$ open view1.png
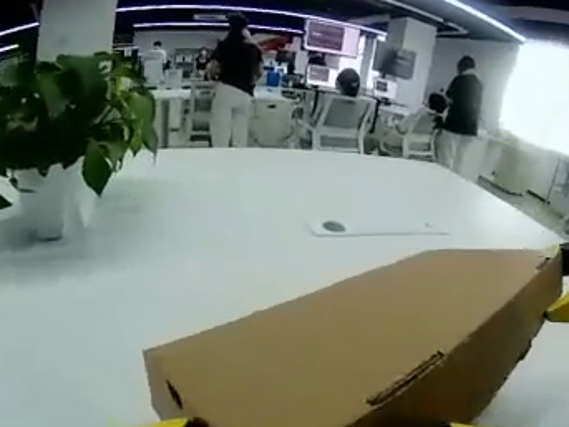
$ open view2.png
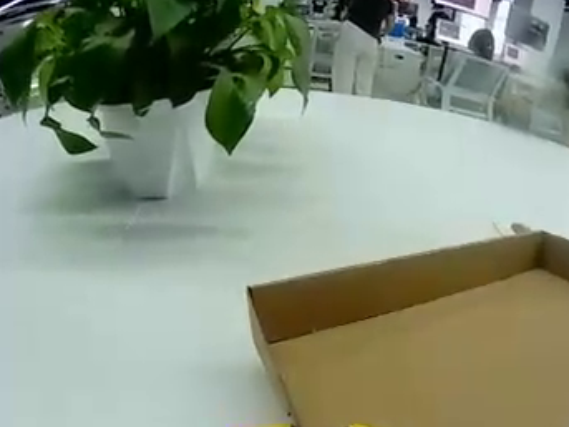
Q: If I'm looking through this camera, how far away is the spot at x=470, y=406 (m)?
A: 0.13
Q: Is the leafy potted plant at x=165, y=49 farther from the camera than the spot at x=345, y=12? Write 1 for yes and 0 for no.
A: 0
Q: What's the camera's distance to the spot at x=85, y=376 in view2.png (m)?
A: 0.21
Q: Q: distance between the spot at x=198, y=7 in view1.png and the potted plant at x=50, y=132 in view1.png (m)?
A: 6.32
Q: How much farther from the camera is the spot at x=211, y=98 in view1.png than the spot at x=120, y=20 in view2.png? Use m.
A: 2.51
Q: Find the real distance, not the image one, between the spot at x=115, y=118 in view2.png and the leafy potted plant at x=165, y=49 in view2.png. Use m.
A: 0.09
